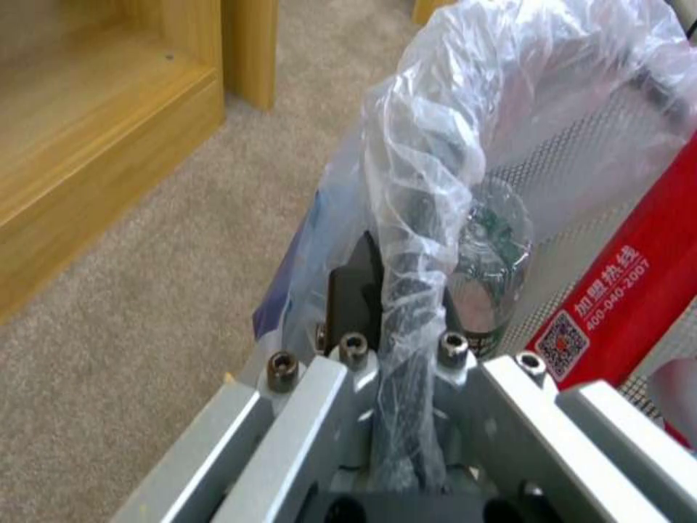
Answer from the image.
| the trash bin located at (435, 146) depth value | 11.1 centimeters. |
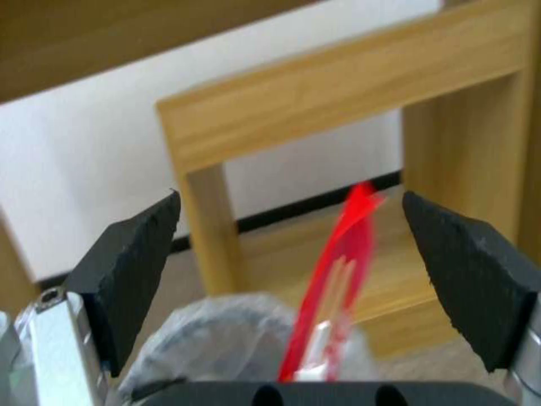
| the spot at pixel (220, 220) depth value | 61.1 centimeters. |
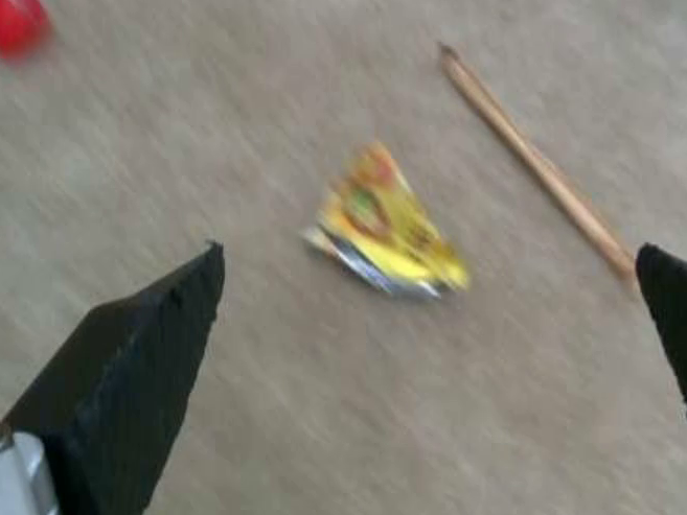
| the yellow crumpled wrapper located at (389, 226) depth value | 37.7 centimeters. |
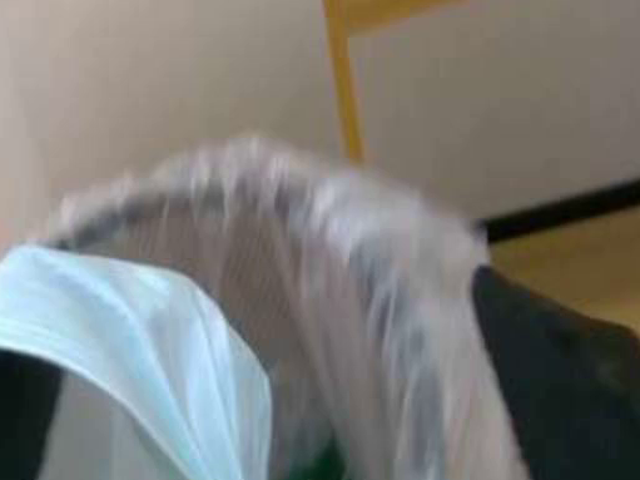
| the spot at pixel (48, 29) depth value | 117.4 centimeters. |
